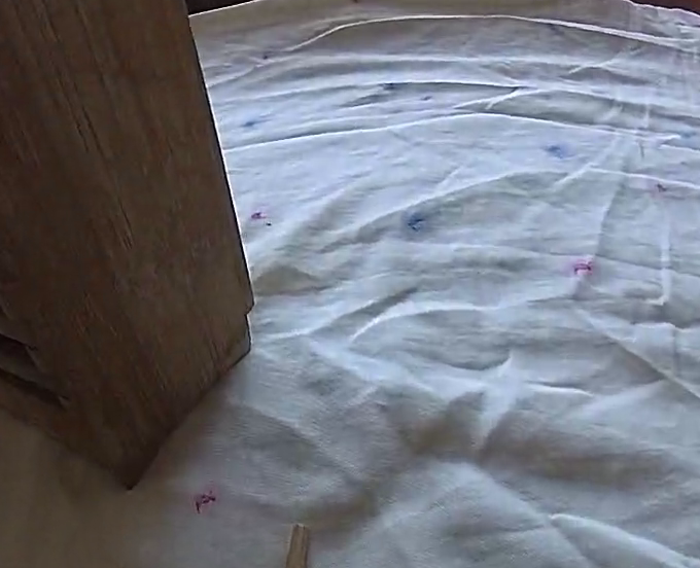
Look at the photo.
Report the depth value at the white floral cloth at 608,325. Give it in centimeters. Roughly is fine.
~17 cm
Who's farther from the camera here, the surface at 659,338 or the surface at 476,51?
the surface at 476,51
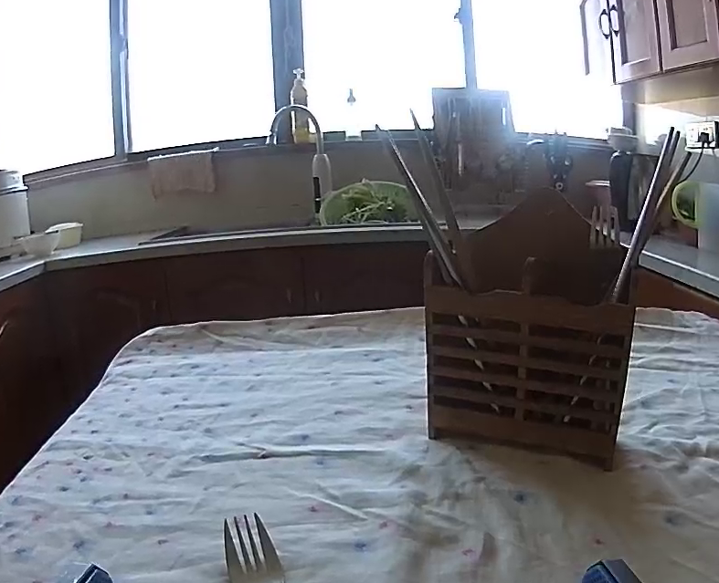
Report the depth value at the table at 188,443. Give it in centimeters. Roughly is fine.
~41 cm
Who's farther from the camera here, the wooden slatted utensil holder at 531,375 or the surface at 182,313?
the surface at 182,313
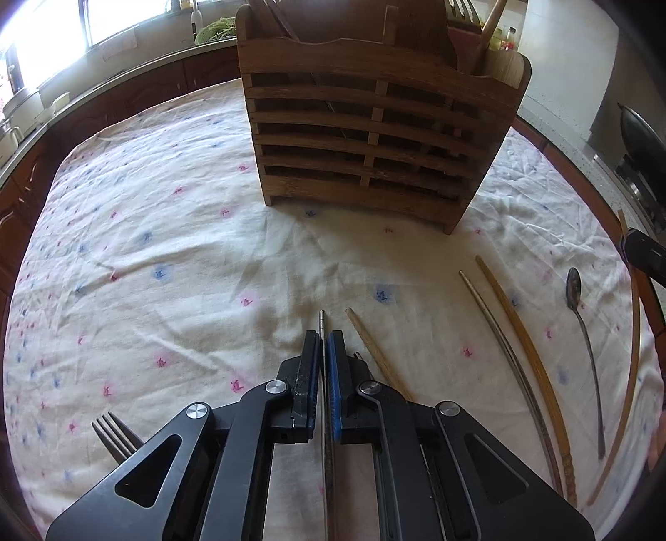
Report the depth value at the metal chopstick at 495,333. Give it in centimeters. Roughly is fine.
~13 cm
Who's farther from the camera here, the surface at 448,307 or the surface at 112,165?
the surface at 112,165
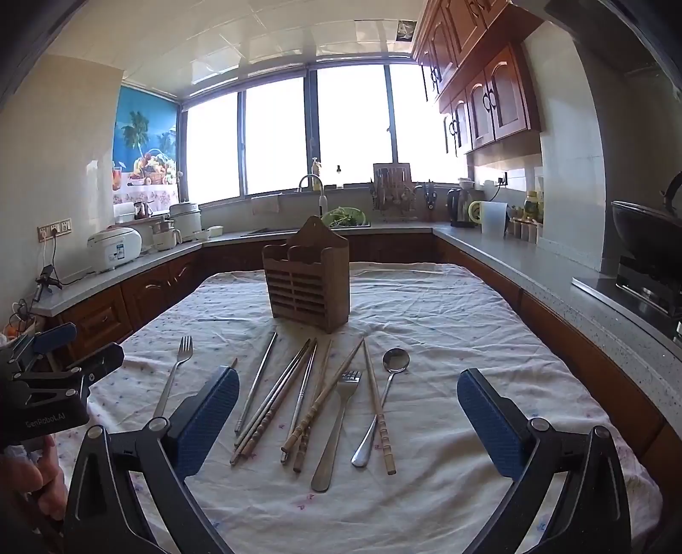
Report the depth value at the surface at 359,228. Give it in centimeters. Roughly is fine.
~142 cm
Who's farther from the camera here, the wooden utensil holder at 309,292 or the lone fork at 168,381?
the wooden utensil holder
